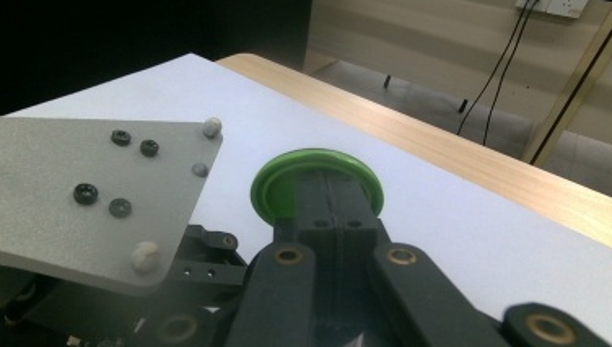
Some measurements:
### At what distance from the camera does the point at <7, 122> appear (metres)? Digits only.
0.070

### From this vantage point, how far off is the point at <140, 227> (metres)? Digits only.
0.070

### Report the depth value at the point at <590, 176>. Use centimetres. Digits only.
126.2

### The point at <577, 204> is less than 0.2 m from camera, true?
No

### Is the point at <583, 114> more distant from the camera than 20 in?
Yes

